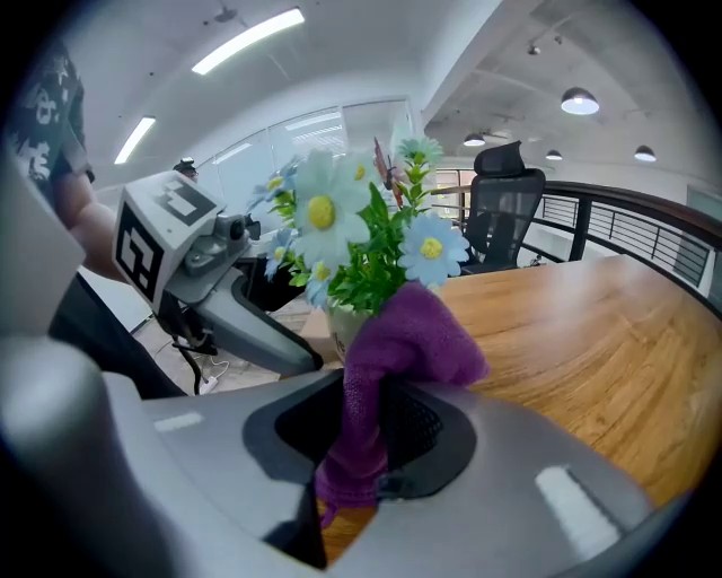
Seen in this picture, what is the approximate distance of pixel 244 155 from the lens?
1.940 meters

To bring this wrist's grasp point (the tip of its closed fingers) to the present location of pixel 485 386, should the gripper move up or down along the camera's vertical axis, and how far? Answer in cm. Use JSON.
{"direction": "down", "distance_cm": 4.3}

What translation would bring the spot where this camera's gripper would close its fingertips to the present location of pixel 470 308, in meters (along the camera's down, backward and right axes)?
(-0.021, -0.120, 0.167)

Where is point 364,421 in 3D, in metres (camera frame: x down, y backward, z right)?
(0.080, -0.085, 0.001)

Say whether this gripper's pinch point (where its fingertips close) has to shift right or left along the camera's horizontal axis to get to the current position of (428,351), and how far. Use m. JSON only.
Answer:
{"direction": "right", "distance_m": 0.045}

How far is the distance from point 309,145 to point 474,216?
2.372 metres

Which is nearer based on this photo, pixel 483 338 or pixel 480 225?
pixel 483 338

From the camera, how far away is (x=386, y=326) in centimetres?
9.8

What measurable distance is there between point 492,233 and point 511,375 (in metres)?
0.941

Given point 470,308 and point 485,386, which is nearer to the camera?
point 485,386

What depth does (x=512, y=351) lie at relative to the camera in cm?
14.9

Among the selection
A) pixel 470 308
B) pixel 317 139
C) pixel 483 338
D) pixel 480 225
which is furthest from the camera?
pixel 317 139

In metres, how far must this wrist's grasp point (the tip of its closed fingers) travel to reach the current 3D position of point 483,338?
0.170

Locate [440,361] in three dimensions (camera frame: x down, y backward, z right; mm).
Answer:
(44, -90, 46)

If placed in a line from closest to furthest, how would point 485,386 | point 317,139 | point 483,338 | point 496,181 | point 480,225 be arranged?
point 485,386, point 483,338, point 496,181, point 480,225, point 317,139

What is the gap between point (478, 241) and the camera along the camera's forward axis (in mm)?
894

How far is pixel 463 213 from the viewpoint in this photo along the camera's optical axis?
1.666m

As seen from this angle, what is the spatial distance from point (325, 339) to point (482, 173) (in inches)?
44.52

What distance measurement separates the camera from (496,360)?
14.8cm

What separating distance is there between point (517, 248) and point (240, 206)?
3418 mm

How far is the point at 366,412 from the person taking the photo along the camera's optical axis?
3.37 inches

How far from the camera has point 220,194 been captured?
220.4 cm

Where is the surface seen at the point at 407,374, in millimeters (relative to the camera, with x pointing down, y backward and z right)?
(53, -94, 27)

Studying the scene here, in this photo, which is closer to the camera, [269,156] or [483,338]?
[483,338]

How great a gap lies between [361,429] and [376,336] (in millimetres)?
59

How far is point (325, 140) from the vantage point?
190.7 centimetres

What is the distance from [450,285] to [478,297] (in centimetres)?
5.8
